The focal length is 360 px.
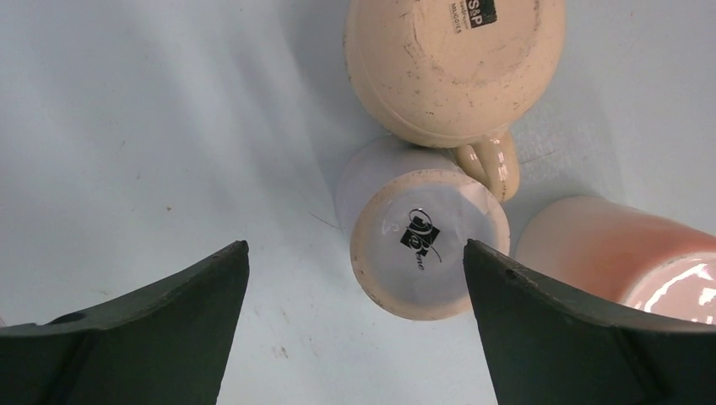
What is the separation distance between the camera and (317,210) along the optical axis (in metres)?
0.241

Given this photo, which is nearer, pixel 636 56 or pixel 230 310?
pixel 230 310

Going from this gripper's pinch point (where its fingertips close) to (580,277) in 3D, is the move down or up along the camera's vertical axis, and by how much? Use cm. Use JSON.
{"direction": "down", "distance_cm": 1.9}

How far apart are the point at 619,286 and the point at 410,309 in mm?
100

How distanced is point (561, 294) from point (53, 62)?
0.287 meters

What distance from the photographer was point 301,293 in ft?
0.830

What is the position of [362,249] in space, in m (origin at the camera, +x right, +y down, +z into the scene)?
(0.001, 0.020, 0.153)

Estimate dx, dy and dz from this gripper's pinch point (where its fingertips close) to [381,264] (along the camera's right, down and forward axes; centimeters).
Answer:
(1.0, 0.7, 0.7)

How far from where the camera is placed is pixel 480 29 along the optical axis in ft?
0.452

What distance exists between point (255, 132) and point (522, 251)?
193mm

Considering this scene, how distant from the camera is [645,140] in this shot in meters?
0.238

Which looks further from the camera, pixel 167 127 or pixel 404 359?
pixel 404 359

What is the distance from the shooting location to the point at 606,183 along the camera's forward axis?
9.61 inches

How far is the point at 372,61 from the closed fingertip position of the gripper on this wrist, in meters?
0.078

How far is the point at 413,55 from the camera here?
14.0 centimetres

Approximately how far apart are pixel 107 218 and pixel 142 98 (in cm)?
8.2

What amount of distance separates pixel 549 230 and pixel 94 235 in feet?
0.967

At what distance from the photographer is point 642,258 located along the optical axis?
16.6cm

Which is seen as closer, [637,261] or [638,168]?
[637,261]

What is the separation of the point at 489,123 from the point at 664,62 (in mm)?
163

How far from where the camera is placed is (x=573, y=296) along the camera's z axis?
0.292ft

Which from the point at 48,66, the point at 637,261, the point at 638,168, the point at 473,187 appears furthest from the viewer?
the point at 638,168

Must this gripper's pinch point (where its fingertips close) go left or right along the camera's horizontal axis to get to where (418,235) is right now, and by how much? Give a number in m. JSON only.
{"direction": "right", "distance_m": 0.026}

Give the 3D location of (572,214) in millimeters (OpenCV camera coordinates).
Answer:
(130, 7, 221)

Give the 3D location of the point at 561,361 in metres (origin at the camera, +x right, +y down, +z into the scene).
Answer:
(0.045, 0.035, 0.080)

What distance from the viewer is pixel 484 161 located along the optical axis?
0.583ft

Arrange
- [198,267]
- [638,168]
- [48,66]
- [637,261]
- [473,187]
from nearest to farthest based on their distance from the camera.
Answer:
[198,267] < [473,187] < [637,261] < [48,66] < [638,168]
